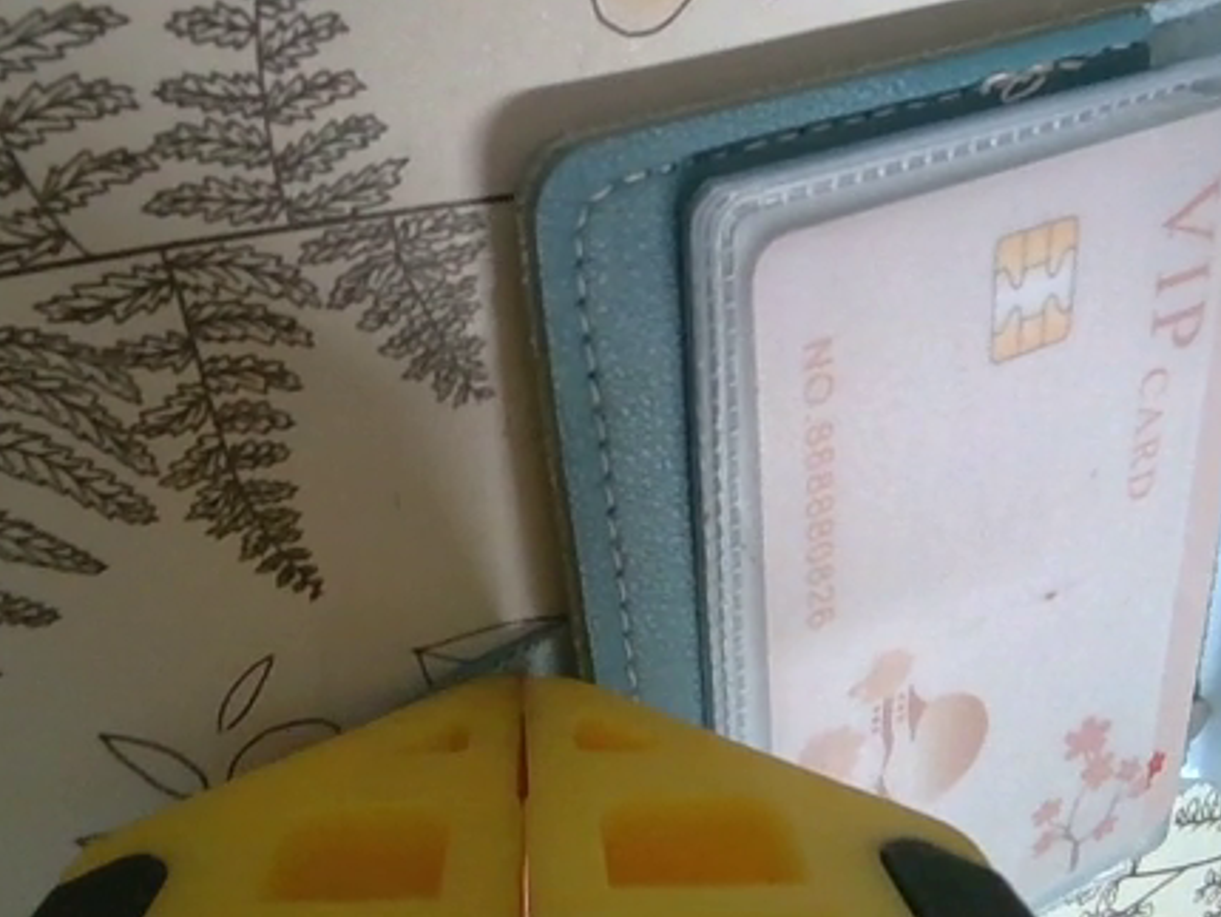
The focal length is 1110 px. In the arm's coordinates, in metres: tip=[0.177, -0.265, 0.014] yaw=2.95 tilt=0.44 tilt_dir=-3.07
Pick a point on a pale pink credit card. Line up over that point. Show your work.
Pale pink credit card: pixel (1003, 464)
Spot straight below the gripper: (511, 711)
Error right in the image: about 0.043 m
Error up in the image: about 0.019 m
Image right, in the arm's axes = (cos(yaw), sin(yaw)) = (cos(2.95), sin(2.95)) = (-0.982, 0.190)
Image up, in the arm's axes = (-sin(yaw), cos(yaw)) = (-0.190, -0.982)
Move = error right * image right + error up * image up = 0.043 * (-0.982, 0.190) + 0.019 * (-0.190, -0.982) = (-0.046, -0.010) m
New position = tip + move = (0.177, -0.265) + (-0.046, -0.010) = (0.131, -0.275) m
Length of the move = sqrt((-0.046)^2 + (-0.010)^2) = 0.047 m
Lined up before the move (within 0.02 m)? 0.047 >= 0.02, so no
